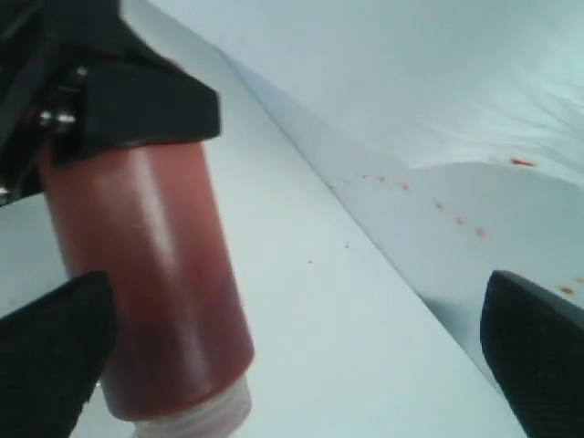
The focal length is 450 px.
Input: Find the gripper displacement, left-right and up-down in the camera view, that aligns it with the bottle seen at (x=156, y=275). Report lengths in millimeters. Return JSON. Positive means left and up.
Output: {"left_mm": 39, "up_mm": 11}
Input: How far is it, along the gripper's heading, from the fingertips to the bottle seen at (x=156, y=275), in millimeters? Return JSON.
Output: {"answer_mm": 9}
